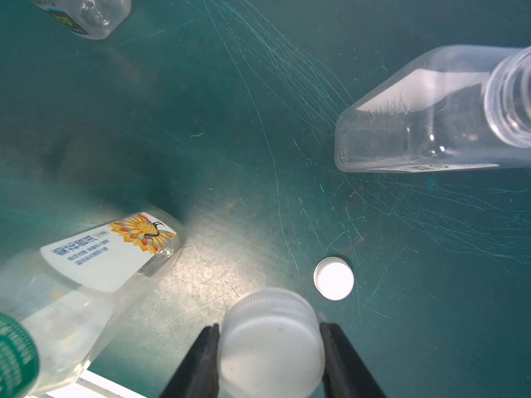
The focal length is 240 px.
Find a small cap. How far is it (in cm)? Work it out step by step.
Location: (335, 280)
Edge pixels: (318, 263), (349, 293)
Size in the image = sqrt((349 - 318)^2 + (293 - 263)^2) = 43 px
True size ≈ 4.4 cm
Distance = focal length * true size / size in the image = 240 * 4.4 / 43 = 24.6 cm
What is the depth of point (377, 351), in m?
0.28
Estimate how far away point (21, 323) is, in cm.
9.6
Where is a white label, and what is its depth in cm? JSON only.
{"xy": [99, 257], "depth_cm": 14.2}
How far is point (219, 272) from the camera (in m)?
0.26
